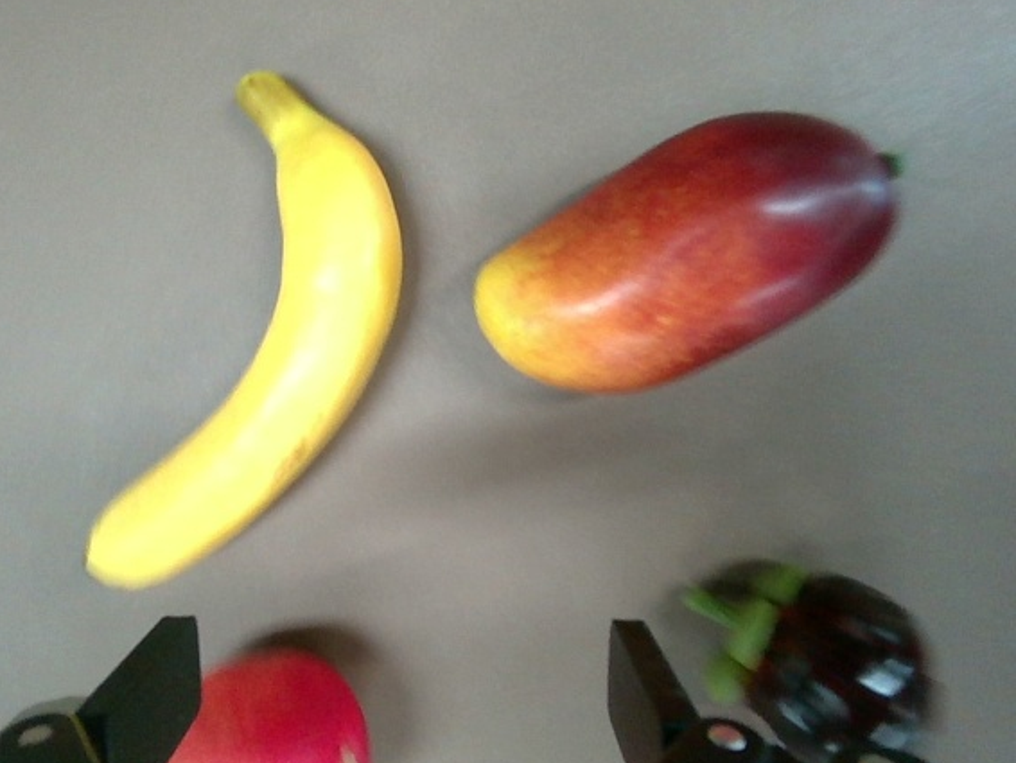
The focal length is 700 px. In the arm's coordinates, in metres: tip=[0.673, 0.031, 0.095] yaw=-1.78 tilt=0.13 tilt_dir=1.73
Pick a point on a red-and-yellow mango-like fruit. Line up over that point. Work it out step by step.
Red-and-yellow mango-like fruit: pixel (691, 252)
Spot straight below the gripper: (452, 523)
Offset right in the picture: about 0.072 m
Offset up in the picture: about 0.094 m
Picture right, in the arm's axes = (cos(yaw), sin(yaw)) = (cos(-1.78), sin(-1.78)) = (-0.208, -0.978)
Picture up, in the arm's axes = (-sin(yaw), cos(yaw)) = (0.978, -0.208)
Move = offset right * picture right + offset up * picture up = 0.072 * (-0.208, -0.978) + 0.094 * (0.978, -0.208) = (0.077, -0.090) m
Goal = tip + move = (0.673, 0.031) + (0.077, -0.090) = (0.750, -0.059) m
Distance to move = sqrt(0.077^2 + (-0.090)^2) = 0.118 m
Lined up before moving (within 0.02 m)? 0.118 >= 0.02, so no
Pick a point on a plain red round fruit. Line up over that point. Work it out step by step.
Plain red round fruit: pixel (266, 747)
Spot straight below the gripper: (452, 523)
Offset right in the picture: about -0.055 m
Offset up in the picture: about -0.059 m
Picture right, in the arm's axes = (cos(yaw), sin(yaw)) = (cos(-1.78), sin(-1.78)) = (-0.208, -0.978)
Picture up, in the arm's axes = (-sin(yaw), cos(yaw)) = (0.978, -0.208)
Move = offset right * picture right + offset up * picture up = -0.055 * (-0.208, -0.978) + (-0.059) * (0.978, -0.208) = (-0.046, 0.066) m
Goal = tip + move = (0.673, 0.031) + (-0.046, 0.066) = (0.627, 0.097) m
Distance to move = sqrt((-0.046)^2 + 0.066^2) = 0.080 m
Lined up before moving (within 0.02 m)? 0.080 >= 0.02, so no
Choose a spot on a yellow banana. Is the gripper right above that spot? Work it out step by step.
Yellow banana: pixel (277, 356)
Spot straight below the gripper: (452, 523)
Offset right in the picture: about -0.050 m
Offset up in the picture: about 0.066 m
Picture right, in the arm's axes = (cos(yaw), sin(yaw)) = (cos(-1.78), sin(-1.78)) = (-0.208, -0.978)
Picture up, in the arm's axes = (-sin(yaw), cos(yaw)) = (0.978, -0.208)
Move = offset right * picture right + offset up * picture up = -0.050 * (-0.208, -0.978) + 0.066 * (0.978, -0.208) = (0.075, 0.035) m
Goal = tip + move = (0.673, 0.031) + (0.075, 0.035) = (0.748, 0.066) m
Distance to move = sqrt(0.075^2 + 0.035^2) = 0.083 m
Lined up (within 0.02 m)? 0.083 >= 0.02, so no
